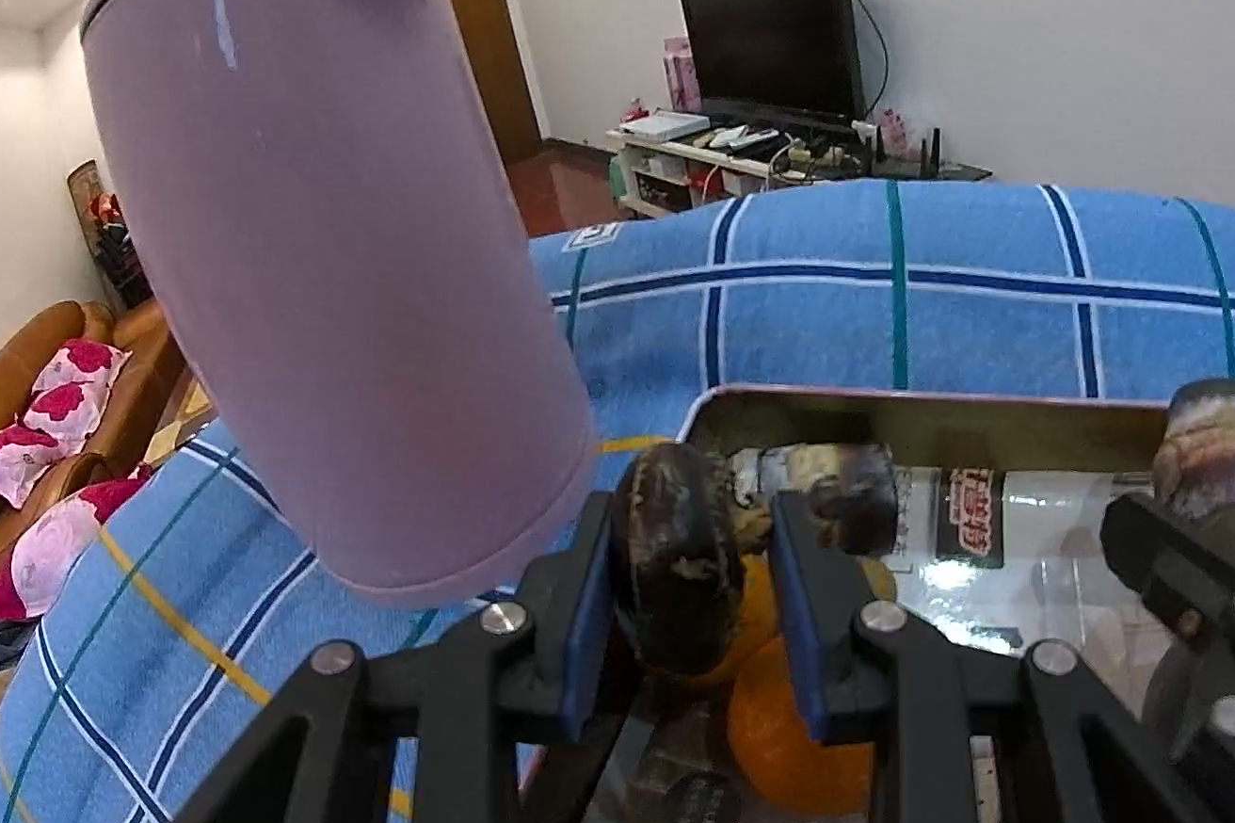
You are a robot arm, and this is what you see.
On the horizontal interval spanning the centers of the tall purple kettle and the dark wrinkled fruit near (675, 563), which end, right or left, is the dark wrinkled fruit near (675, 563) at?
right

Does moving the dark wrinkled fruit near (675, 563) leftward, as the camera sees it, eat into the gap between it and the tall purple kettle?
yes

